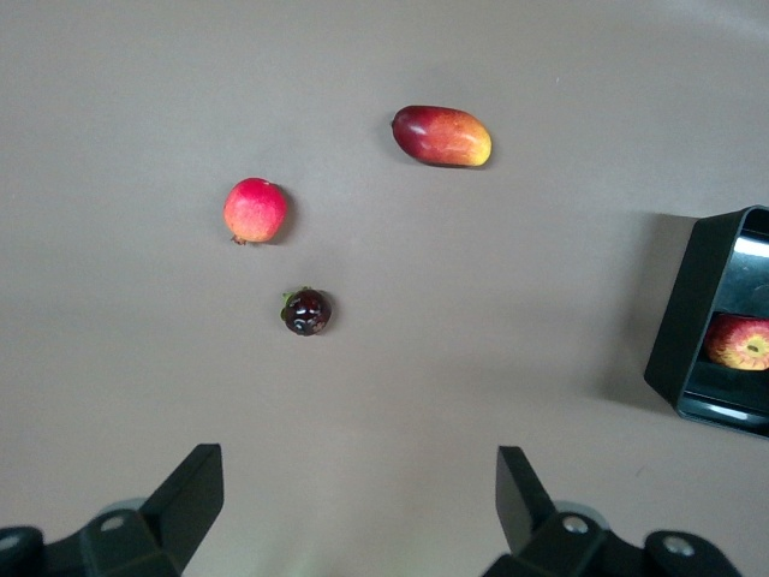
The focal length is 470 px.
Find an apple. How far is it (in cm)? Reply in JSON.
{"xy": [739, 343], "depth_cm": 53.7}
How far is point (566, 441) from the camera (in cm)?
63.9
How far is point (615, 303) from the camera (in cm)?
60.9
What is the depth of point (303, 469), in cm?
67.5
